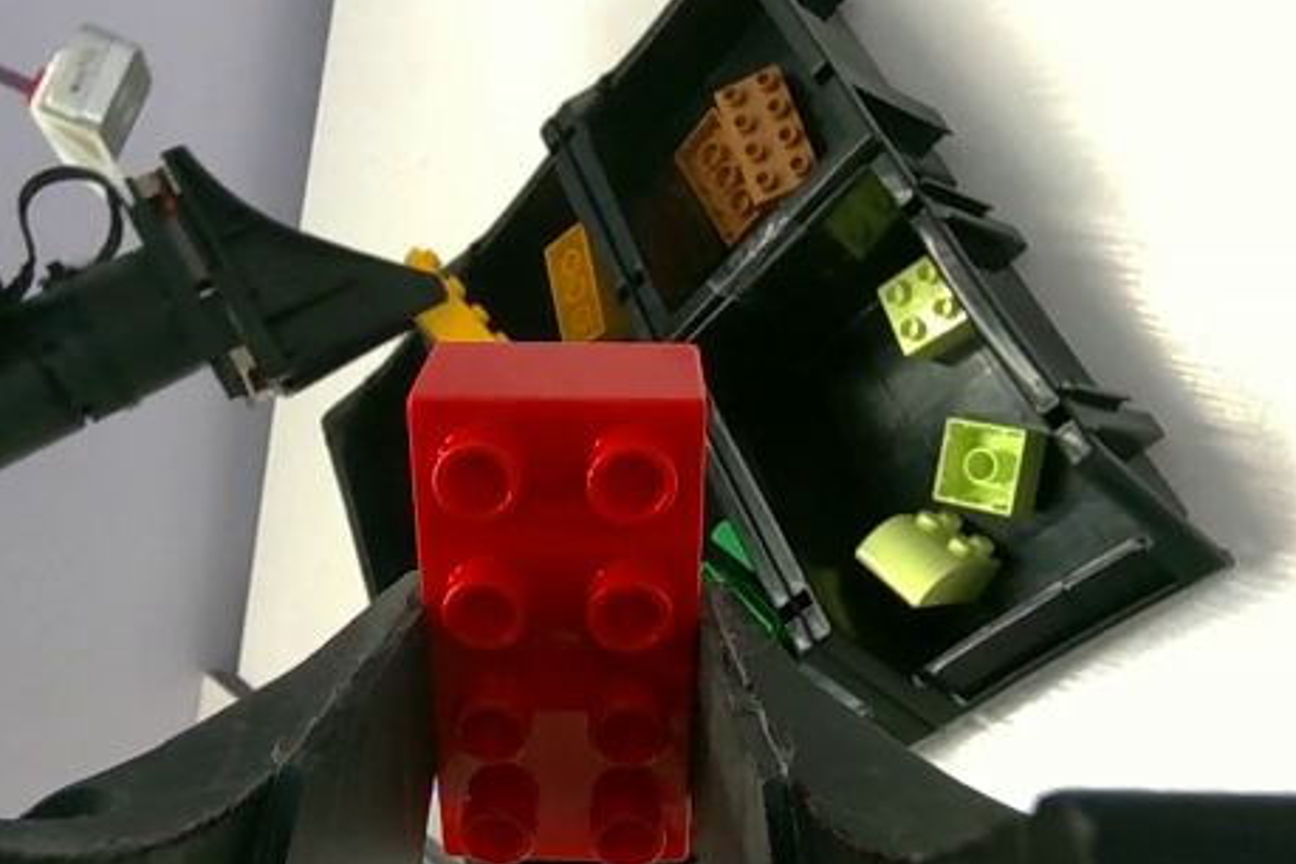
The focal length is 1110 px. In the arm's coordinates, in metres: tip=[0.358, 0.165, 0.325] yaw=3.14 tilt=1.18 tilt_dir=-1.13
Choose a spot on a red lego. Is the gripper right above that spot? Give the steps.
Red lego: at (557, 453)
Where the gripper would land: (1283, 591)
Error right in the image: about 0.018 m (as if seen from straight overhead; perspective puts the point's pixel left of the landing spot)
Error up in the image: about 0.016 m
Image right, in the arm's axes = (cos(yaw), sin(yaw)) = (cos(3.14), sin(3.14)) = (-1.000, 0.002)
Image up, in the arm's axes = (-sin(yaw), cos(yaw)) = (-0.002, -1.000)
Move = error right * image right + error up * image up = 0.018 * (-1.000, 0.002) + 0.016 * (-0.002, -1.000) = (-0.018, -0.016) m
Target = tip + move = (0.358, 0.165) + (-0.018, -0.016) = (0.340, 0.149) m
Length of the move = sqrt((-0.018)^2 + (-0.016)^2) = 0.024 m
Lined up (within 0.02 m)? 0.024 >= 0.02, so no
